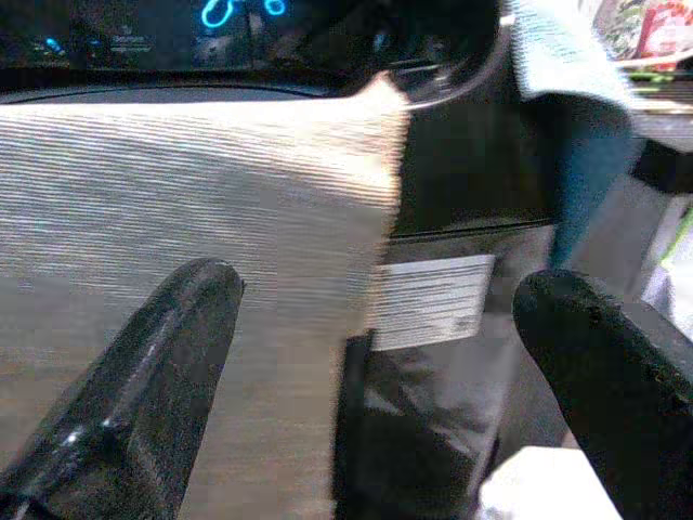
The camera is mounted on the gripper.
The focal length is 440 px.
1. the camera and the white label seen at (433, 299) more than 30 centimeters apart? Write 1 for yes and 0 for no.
0
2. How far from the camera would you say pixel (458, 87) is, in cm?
Maybe 17.0 centimeters.
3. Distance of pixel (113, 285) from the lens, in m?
Depth: 0.163 meters.
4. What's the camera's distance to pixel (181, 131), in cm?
About 14.8 centimeters.
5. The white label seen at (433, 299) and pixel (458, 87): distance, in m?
Straight line: 0.088 meters.
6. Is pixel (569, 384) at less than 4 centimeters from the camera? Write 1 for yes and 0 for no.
0
